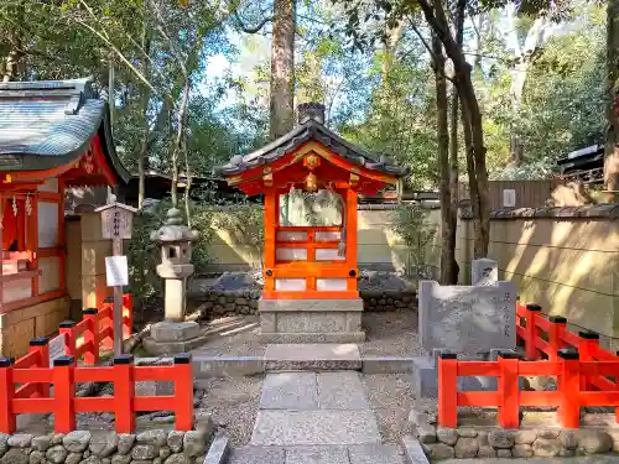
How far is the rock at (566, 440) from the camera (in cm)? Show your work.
Edges: (568, 429), (568, 449)
True span ~ 19.6 cm
Apparent span = 449 - 429 = 20 px
Focal length ~ 500 px
Depth = focal length * true span / apparent span = 500 * 19.6 / 20 = 490.0 cm
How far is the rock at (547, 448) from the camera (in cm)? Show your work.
Edges: (532, 447), (560, 449)
True span ~ 27.2 cm
Apparent span = sqrt((560 - 532)**2 + (449 - 447)**2) = 28 px
Depth = focal length * true span / apparent span = 500 * 27.2 / 28 = 485.7 cm
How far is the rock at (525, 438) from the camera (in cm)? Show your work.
Edges: (514, 437), (536, 437)
True span ~ 21.6 cm
Apparent span = 536 - 514 = 22 px
Depth = focal length * true span / apparent span = 500 * 21.6 / 22 = 490.9 cm
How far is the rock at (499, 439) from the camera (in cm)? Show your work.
Edges: (487, 439), (514, 439)
True span ~ 26.2 cm
Apparent span = 514 - 487 = 27 px
Depth = focal length * true span / apparent span = 500 * 26.2 / 27 = 485.2 cm
